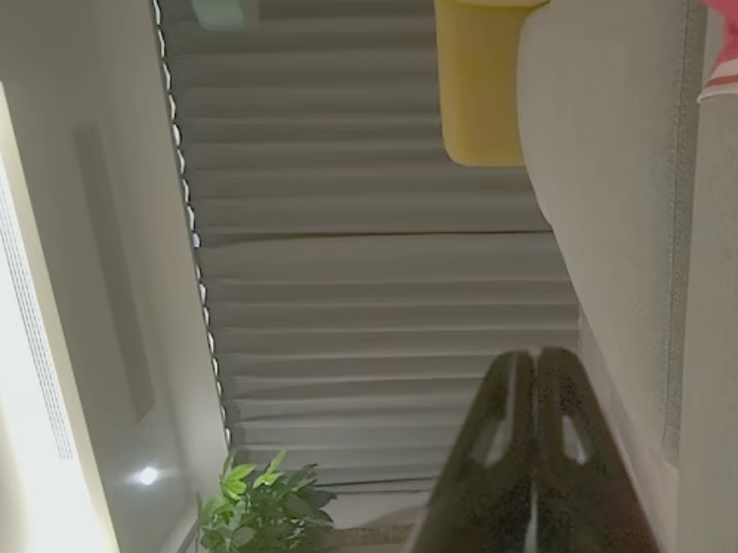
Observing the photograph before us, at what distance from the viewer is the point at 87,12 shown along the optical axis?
3894 mm

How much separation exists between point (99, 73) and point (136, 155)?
0.42 meters

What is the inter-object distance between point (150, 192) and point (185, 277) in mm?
471

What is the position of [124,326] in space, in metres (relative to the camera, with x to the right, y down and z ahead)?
(-1.233, 0.265, 4.120)

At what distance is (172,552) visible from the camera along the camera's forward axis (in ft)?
14.10

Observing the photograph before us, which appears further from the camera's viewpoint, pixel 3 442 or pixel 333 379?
pixel 333 379

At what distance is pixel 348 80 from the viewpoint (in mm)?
3882

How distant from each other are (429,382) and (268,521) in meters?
1.17

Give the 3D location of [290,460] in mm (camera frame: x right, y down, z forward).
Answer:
(-456, 1110, 4527)

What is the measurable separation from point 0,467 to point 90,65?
1937 millimetres

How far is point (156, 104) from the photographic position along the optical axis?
3985 millimetres

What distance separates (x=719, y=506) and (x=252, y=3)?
3.52 metres

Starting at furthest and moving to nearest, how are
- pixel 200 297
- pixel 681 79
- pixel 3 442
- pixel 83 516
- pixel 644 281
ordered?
pixel 200 297 → pixel 83 516 → pixel 3 442 → pixel 644 281 → pixel 681 79

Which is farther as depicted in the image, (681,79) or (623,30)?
(623,30)

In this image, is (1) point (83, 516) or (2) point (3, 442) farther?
(1) point (83, 516)

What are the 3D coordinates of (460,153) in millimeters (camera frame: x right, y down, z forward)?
(386, -518, 3079)

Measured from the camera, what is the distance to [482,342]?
415.8cm

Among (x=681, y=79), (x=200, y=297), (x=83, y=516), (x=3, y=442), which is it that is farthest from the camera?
(x=200, y=297)

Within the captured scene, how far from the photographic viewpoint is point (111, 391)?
13.059ft

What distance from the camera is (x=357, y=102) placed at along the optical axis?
390.7cm

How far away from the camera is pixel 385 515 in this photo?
416.2 cm

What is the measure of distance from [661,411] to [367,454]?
12.824 feet

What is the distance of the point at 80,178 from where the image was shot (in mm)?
3788
